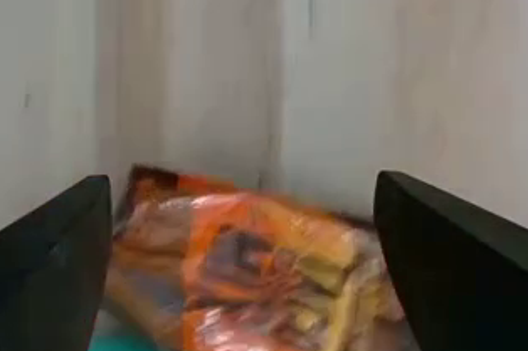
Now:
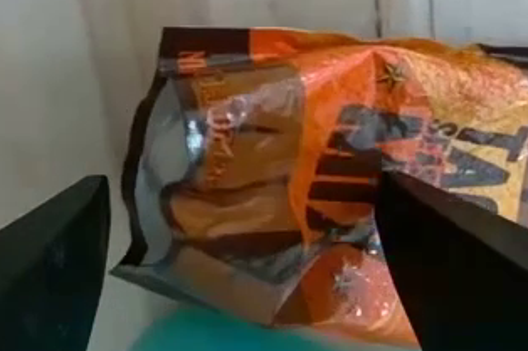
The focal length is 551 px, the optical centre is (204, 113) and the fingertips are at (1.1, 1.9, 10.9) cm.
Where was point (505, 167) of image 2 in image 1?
[333, 290]
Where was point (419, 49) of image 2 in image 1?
[280, 201]
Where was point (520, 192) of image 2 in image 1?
[350, 310]
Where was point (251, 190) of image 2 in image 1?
[160, 255]
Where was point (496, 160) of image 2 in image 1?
[326, 284]
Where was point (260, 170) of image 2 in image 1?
[167, 244]
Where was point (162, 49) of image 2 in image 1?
[131, 175]
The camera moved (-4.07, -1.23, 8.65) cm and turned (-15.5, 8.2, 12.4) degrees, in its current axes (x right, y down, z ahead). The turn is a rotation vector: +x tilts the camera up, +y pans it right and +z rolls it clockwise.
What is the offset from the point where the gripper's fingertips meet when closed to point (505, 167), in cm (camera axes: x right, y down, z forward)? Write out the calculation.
In image 1: (333, 290)
Lens distortion: small
Without the rotation = (333, 290) rotated by (15.5, -8.2, -12.4) degrees = (265, 113)
Parallax in x = 265 − 505 = -240 px
Pixels from centre = 265 − 204 = 61 px
Depth = (focal length × move right − pixels from centre × move ahead) / parallax = (551 × (-4.07) − 61 × 8.65) / (-240) = (-2242.57 − 527.65) / (-240) = -2770.22 / (-240) = 11.5 cm
Right of the camera = (x − centre x) × depth / focal length = (505 − 204) × 11.5 / 551 = 6.3 cm
Down from the camera = (y − centre y) × depth / focal length = (167 − 113) × 11.5 / 551 = 1.1 cm
Offset = (right, down, depth) − fingertips = (6.3, 1.1, 11.5) − (1.1, 1.9, 10.9) = (5.2, -0.8, 0.6) cm
Between the fingers? no
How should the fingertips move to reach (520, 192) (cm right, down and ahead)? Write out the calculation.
In image 1: (350, 310)
Lens distortion: small
Without the rotation = (350, 310) rotated by (15.5, -8.2, -12.4) degrees = (283, 126)
Parallax in x = 283 − 520 = -237 px
Pixels from centre = 283 − 204 = 79 px
Depth = (focal length × move right − pixels from centre × move ahead) / parallax = (551 × (-4.07) − 79 × 8.65) / (-237) = (-2242.57 − 683.35) / (-237) = -2925.92 / (-237) = 12.3 cm
Right of the camera = (x − centre x) × depth / focal length = (520 − 204) × 12.3 / 551 = 7.1 cm
Down from the camera = (y − centre y) × depth / focal length = (192 − 113) × 12.3 / 551 = 1.8 cm
Offset = (right, down, depth) − fingertips = (7.1, 1.8, 12.3) − (1.1, 1.9, 10.9) = (6.0, -0.1, 1.4) cm
Between the fingers? no
